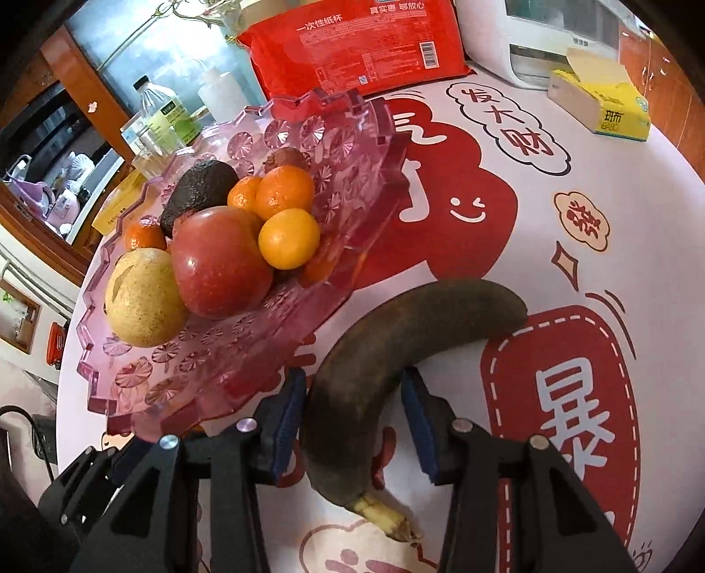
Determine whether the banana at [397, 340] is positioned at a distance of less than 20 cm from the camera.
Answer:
Yes.
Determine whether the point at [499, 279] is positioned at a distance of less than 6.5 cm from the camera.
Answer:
No.
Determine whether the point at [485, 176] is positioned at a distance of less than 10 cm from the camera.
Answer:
No.
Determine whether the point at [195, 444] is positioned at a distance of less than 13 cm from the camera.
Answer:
Yes.
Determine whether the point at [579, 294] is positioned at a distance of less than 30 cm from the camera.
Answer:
Yes.
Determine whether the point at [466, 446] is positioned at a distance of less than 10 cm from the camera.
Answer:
Yes.
